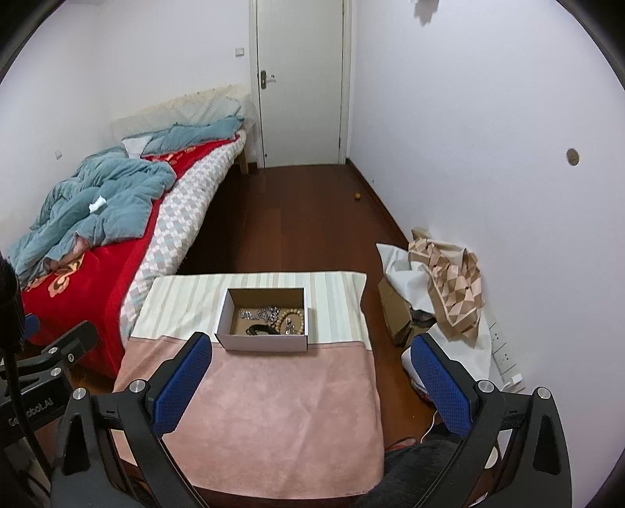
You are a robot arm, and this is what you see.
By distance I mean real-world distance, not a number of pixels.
What's the length of the vector from the point at (277, 63) to the point at (333, 264)?
=> 1.92 m
The point at (237, 225) is it farther from camera than the point at (333, 264)? Reply YES or NO.
=> YES
Where along the depth axis is the point at (277, 63), counting from the camera?
=> 1.62 m
what depth is the point at (284, 120) at
=> 2.05 m
Find the distance between the point at (384, 190) and the camera.
=> 1.61 m
What's the camera depth reading for the point at (371, 191)?
=> 1.86 m
